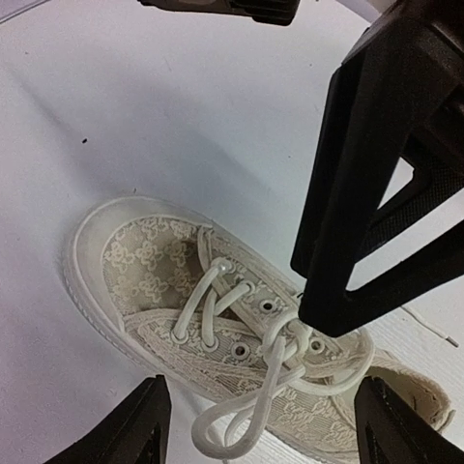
<question>Going 0.1 m along the direction the fingers point: short of the shoe still?
A: Yes B: No</question>
<answer>B</answer>
<question>Say whether the arm needs to shift left or right to align with the shoe.
A: left B: right</question>
<answer>A</answer>
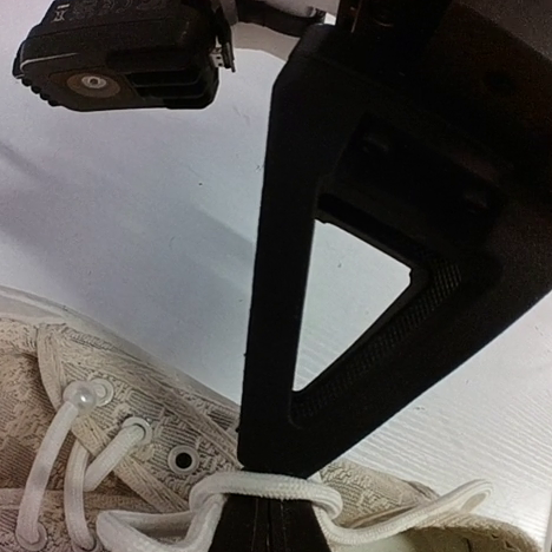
<question>Say whether the arm needs to shift left or right to align with the shoe near (51, 432).
A: right B: left</question>
<answer>B</answer>
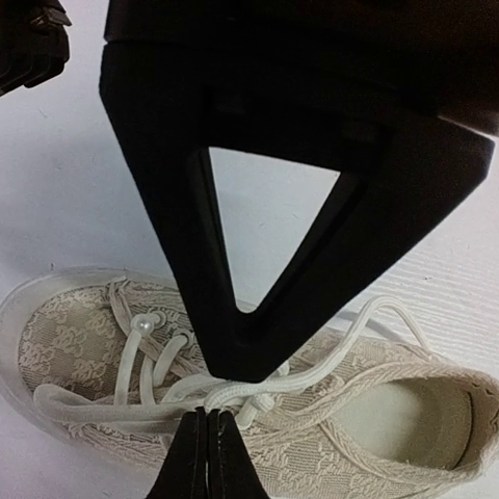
<question>Say whether the arm needs to shift left or right to align with the shoe.
A: right B: left</question>
<answer>B</answer>
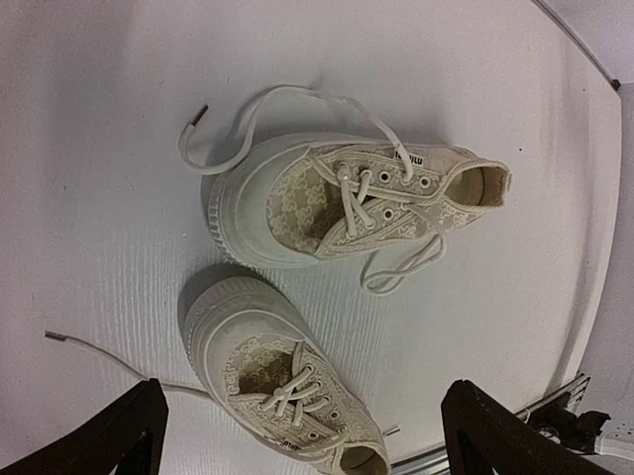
<question>Say whether the arm needs to shift left or right to align with the shoe near (256, 356).
A: right B: left</question>
<answer>B</answer>
